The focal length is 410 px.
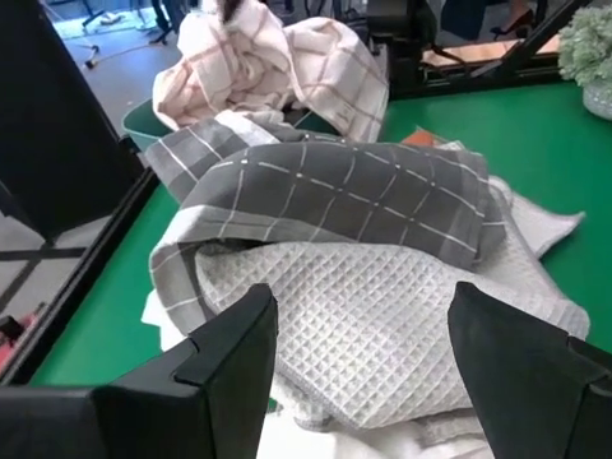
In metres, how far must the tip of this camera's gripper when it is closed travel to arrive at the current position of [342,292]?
0.144

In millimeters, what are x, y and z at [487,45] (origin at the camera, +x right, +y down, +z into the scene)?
(326, -330, 723)

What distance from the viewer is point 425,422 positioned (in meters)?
0.229

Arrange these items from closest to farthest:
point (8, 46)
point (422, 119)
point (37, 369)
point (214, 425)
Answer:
point (214, 425) < point (37, 369) < point (422, 119) < point (8, 46)

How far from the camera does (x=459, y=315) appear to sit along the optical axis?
95mm

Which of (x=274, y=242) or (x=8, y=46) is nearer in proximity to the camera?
(x=274, y=242)

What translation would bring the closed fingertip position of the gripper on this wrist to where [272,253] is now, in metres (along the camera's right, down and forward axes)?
(-0.035, -0.006, 0.142)

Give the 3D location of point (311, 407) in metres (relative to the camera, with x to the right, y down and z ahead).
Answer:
(0.004, 0.101, 0.234)

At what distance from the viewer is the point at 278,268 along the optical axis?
0.819ft

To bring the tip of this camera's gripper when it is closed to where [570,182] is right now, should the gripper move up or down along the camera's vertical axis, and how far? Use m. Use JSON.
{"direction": "up", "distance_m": 0.070}

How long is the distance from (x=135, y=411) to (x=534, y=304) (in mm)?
271

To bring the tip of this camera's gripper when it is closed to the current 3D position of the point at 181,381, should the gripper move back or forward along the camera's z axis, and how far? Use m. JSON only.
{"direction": "back", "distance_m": 0.049}

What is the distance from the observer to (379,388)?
224 mm

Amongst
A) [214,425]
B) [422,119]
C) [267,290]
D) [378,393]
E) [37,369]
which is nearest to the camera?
[214,425]

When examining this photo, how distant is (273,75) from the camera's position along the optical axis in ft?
1.607

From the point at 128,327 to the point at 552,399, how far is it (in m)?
0.421

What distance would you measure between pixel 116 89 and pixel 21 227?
58.25 inches

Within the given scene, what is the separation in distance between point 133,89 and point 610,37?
10.648 ft

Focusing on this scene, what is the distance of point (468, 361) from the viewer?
0.091 meters

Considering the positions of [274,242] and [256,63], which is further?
[256,63]

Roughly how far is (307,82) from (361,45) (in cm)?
9.5

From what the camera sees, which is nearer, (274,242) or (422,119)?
(274,242)

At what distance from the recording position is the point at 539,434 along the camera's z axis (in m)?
0.065

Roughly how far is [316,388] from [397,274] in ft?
0.279

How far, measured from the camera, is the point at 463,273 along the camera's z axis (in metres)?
0.267

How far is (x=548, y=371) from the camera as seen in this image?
0.063 m

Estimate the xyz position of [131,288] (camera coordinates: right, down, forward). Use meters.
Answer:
(-0.190, 0.065, 0.458)
